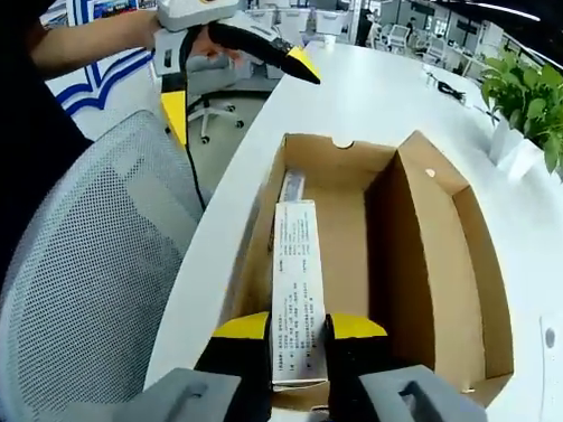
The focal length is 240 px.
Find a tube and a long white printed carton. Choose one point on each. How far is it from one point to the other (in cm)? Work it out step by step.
Tube: at (290, 187), depth ≈ 31.4 cm
Long white printed carton: at (297, 282), depth ≈ 12.6 cm
Difference across the image ≈ 7.2 cm
Depth difference = 31.4 − 12.6 = 18.8 cm
Straight-line distance = √(difference across the image² + depth difference²) = √(7.2² + 18.8²) = 20.1 cm
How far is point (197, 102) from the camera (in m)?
2.04
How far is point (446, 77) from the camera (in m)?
1.00
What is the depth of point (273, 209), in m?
0.28
